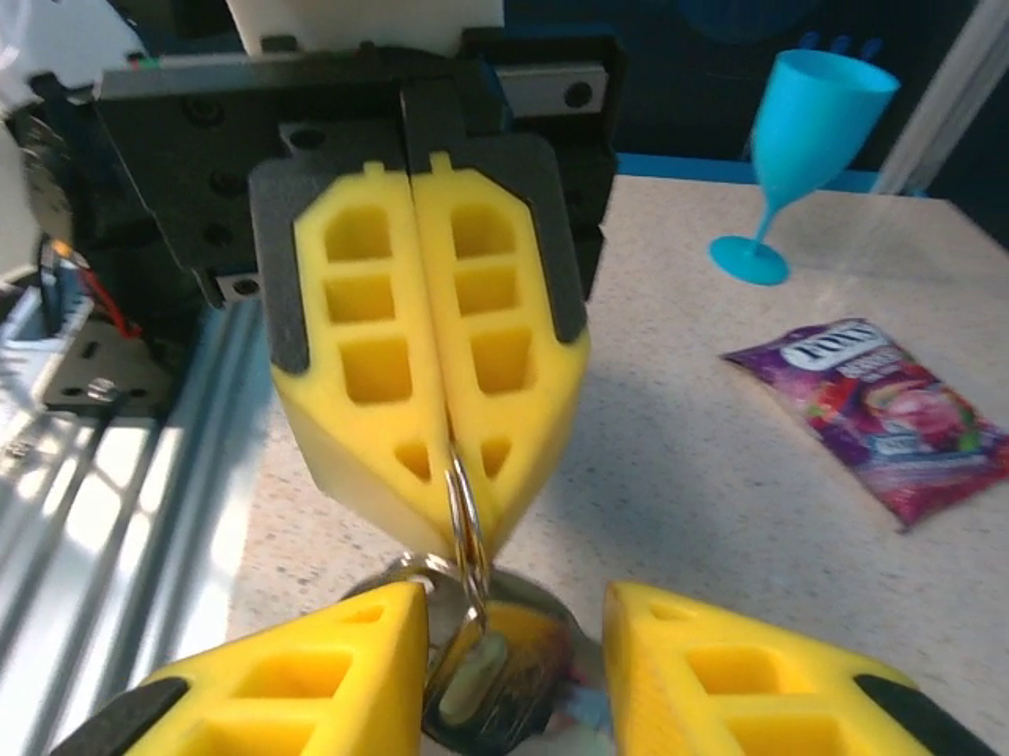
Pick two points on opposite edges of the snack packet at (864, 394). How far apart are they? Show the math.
Actual size ≈ 15.4 cm
Opposite edges: (796, 331), (972, 495)
Size in pixels = √((972 - 796)² + (495 - 331)²) = 241 px
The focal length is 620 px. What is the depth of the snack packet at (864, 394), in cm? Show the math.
Depth = focal length × actual size / size in pixels = 620 × 15.4 / 241 = 39.6 cm
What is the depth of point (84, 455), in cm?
33.1
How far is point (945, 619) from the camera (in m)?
0.329
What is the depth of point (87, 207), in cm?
31.4
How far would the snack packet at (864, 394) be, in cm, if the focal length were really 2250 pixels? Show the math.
Depth = focal length × actual size / size in pixels = 2250 × 15.4 / 241 = 143.8 cm
